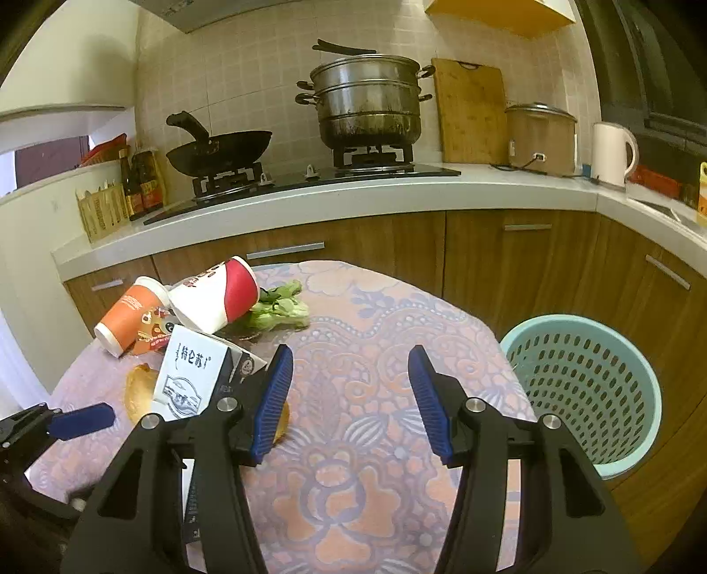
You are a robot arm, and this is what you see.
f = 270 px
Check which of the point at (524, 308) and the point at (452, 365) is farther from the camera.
the point at (524, 308)

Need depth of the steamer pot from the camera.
53.7cm

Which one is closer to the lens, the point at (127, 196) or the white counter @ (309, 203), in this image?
the white counter @ (309, 203)

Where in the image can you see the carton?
(190, 380)

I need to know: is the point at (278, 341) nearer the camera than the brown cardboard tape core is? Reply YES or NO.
not in the image

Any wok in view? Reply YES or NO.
YES

